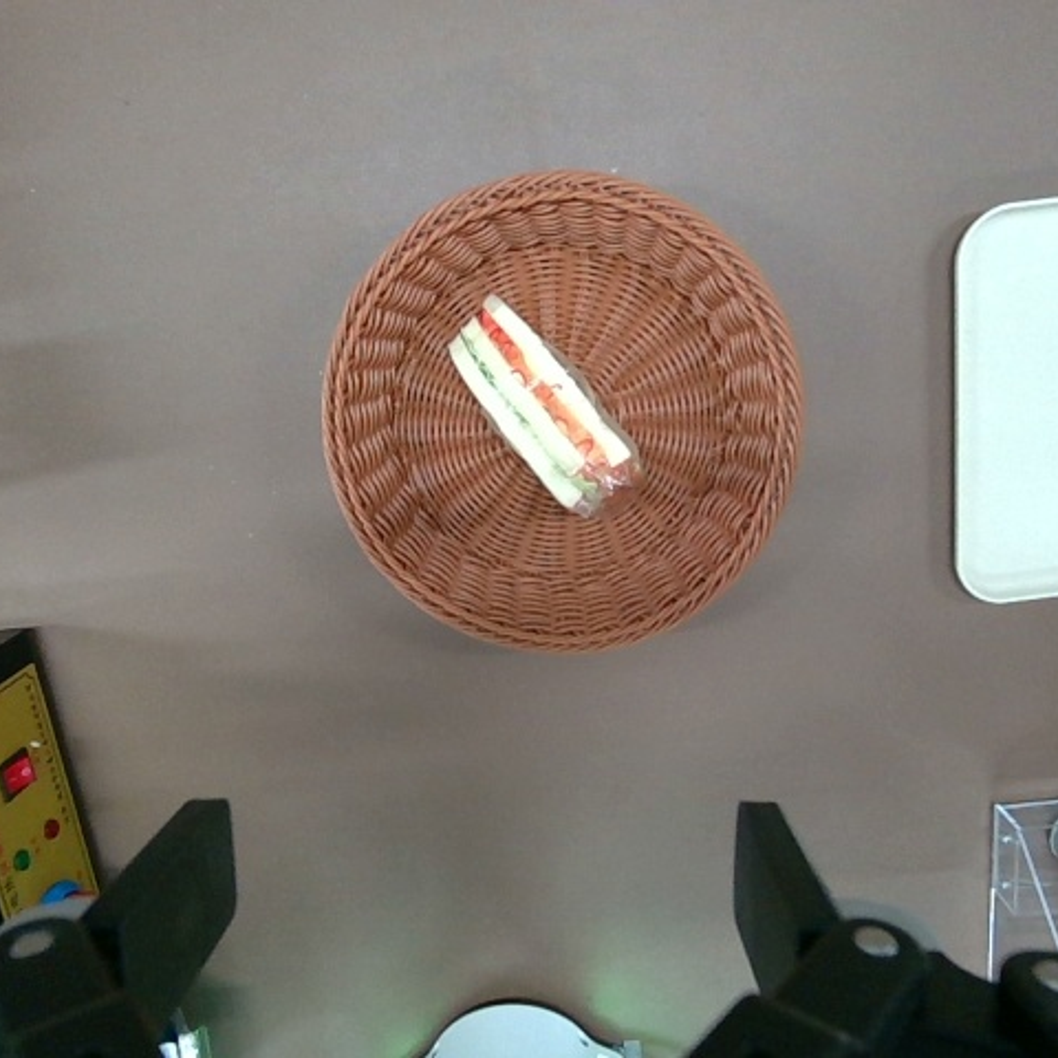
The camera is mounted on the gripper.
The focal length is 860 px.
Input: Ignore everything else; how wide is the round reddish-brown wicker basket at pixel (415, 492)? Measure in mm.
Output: Approx. 291 millimeters
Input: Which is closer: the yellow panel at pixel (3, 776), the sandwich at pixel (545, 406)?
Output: The sandwich
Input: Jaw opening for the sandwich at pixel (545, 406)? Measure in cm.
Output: Approx. 5 centimeters
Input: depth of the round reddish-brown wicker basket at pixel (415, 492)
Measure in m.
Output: Approx. 0.57 meters
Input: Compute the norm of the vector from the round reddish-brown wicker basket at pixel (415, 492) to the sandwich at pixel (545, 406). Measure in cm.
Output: Approx. 14 centimeters
